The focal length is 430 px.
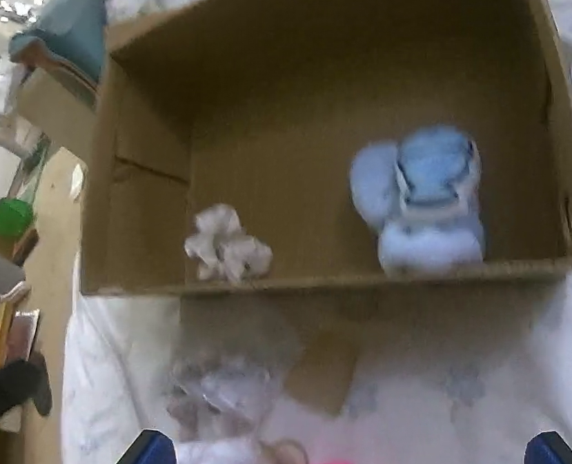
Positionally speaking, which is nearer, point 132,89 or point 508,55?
point 508,55

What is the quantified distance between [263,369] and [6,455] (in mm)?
1642

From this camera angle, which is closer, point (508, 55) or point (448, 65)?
point (508, 55)

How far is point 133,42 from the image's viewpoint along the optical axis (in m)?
0.278

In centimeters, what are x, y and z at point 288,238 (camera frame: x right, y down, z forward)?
(0.1, 0.5, 29.5)

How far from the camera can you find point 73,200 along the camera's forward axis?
172.1 centimetres

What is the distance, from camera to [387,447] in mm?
201

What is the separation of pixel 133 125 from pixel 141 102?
0.072 ft

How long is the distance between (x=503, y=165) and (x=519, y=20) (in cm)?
10.2

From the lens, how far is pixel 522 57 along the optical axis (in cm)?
23.1

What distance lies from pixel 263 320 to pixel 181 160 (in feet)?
0.524

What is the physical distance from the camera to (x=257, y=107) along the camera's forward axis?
1.100 ft

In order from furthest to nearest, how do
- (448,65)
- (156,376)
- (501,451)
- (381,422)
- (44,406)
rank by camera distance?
(44,406) > (156,376) > (448,65) > (381,422) > (501,451)

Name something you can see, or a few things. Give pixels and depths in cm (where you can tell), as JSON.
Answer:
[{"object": "beige lace scrunchie", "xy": [228, 249]}, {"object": "folded white cloth", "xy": [219, 459], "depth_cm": 22.4}, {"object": "light blue plush", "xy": [425, 203], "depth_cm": 19.0}, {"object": "open cardboard box", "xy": [328, 277]}, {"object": "small cardboard scrap", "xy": [321, 374], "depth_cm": 23.9}]

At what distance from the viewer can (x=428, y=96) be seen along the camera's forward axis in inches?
10.36

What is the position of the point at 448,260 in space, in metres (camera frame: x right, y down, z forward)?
(0.074, 0.012, 0.185)

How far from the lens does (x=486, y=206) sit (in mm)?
231

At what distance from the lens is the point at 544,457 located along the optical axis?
0.077 meters
